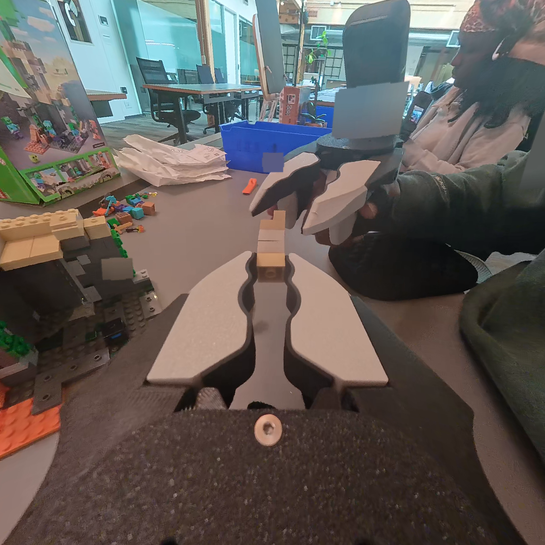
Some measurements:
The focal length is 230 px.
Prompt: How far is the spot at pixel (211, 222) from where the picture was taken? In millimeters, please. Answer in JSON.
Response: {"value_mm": 390}

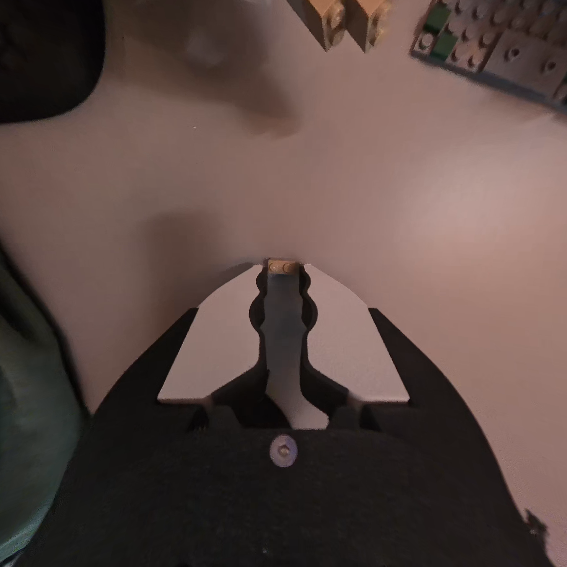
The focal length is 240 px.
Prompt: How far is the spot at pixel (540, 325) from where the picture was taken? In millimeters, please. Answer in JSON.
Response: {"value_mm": 135}

